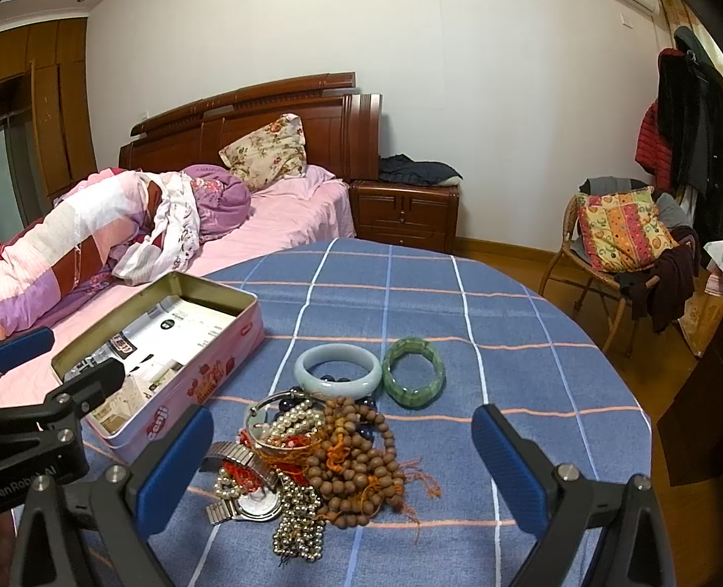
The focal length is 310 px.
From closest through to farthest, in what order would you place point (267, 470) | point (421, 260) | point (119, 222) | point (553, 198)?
point (267, 470), point (421, 260), point (119, 222), point (553, 198)

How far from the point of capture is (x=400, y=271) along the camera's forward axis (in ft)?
1.349

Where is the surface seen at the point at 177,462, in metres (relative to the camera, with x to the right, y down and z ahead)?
(-0.051, 0.047, 0.067)

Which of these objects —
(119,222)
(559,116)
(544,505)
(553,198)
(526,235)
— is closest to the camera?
(544,505)

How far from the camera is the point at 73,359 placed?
0.212 meters

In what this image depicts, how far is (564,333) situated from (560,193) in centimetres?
174.9

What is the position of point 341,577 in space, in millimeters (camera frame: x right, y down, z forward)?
(-7, 161, 123)

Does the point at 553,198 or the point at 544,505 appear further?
the point at 553,198

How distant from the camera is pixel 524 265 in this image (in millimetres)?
1748

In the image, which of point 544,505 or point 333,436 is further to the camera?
point 333,436

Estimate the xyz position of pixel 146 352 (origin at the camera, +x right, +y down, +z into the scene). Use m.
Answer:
(-0.231, 0.060, 0.273)

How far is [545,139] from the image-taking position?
1.429 meters

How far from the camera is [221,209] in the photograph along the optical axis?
97.2 centimetres

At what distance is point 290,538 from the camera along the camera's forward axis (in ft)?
0.458

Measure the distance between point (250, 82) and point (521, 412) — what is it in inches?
83.66

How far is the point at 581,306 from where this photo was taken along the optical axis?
4.376 ft

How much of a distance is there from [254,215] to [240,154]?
21.91 inches

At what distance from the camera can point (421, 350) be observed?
284 millimetres

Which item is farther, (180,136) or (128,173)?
(180,136)

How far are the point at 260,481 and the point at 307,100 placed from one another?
5.769 feet

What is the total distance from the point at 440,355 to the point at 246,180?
4.533ft

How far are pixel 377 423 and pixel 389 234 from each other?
1387 millimetres

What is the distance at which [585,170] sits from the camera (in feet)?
4.713
